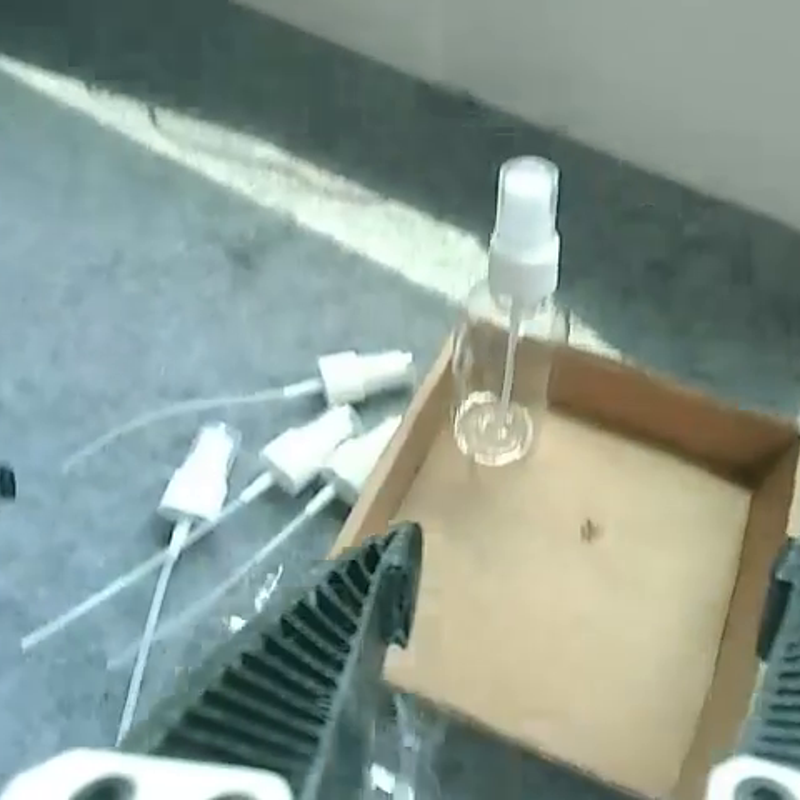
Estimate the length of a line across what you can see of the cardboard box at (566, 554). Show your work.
Actual size ≈ 15.1 cm
Endpoints: (503, 736), (632, 368)
Size in the image = √((632 - 503)² + (736 - 368)²) = 390 px
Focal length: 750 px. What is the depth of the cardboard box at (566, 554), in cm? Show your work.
Distance from the camera = focal length · actual size / size in the image = 750 · 15.1 / 390 = 29.0 cm
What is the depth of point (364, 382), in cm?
32.7
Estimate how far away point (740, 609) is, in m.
0.289
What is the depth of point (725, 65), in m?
0.375
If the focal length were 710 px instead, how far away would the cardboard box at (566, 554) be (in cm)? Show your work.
Distance from the camera = focal length · actual size / size in the image = 710 · 15.1 / 390 = 27.5 cm
